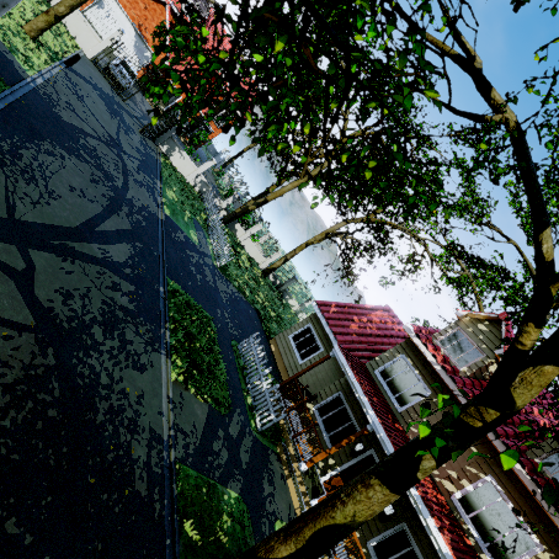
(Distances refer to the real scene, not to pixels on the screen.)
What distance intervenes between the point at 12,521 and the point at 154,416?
391cm

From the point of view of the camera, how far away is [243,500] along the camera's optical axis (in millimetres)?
10228

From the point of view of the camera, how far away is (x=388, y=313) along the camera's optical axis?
22.8 m

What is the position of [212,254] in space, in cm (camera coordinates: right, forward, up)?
(-379, 2176, 149)

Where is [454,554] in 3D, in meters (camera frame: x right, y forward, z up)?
(4.30, 10.70, -6.72)

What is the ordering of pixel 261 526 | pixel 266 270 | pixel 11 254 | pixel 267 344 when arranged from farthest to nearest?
pixel 266 270 → pixel 267 344 → pixel 261 526 → pixel 11 254

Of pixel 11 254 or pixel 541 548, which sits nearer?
pixel 11 254

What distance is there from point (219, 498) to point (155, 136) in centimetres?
2211

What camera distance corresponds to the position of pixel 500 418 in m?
7.72

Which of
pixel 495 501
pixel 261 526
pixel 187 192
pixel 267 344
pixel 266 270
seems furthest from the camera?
pixel 266 270

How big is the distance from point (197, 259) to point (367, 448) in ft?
34.5

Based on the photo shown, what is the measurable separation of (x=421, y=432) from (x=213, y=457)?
301 inches

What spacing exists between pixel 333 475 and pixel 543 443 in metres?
6.83

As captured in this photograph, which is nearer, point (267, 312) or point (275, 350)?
point (275, 350)

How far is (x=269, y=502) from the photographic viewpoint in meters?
11.4

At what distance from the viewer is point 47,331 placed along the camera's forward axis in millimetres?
7091

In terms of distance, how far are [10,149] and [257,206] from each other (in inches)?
806

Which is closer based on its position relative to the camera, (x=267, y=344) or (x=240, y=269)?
(x=267, y=344)

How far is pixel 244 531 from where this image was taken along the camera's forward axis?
9.48 meters

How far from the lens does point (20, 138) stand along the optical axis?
9.73 m

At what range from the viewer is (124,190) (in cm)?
1486

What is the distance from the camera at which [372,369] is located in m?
17.0

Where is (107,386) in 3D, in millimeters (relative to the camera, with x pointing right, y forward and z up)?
(-3412, 7890, -2063)
